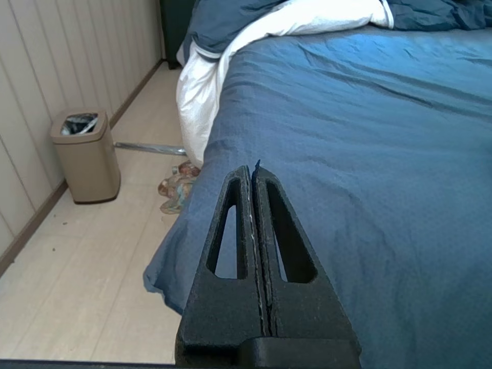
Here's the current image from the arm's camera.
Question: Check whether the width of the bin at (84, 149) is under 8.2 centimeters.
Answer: No.

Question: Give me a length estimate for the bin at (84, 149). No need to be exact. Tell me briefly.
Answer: 30 centimeters.

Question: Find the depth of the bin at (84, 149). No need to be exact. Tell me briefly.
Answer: About 95 centimeters.

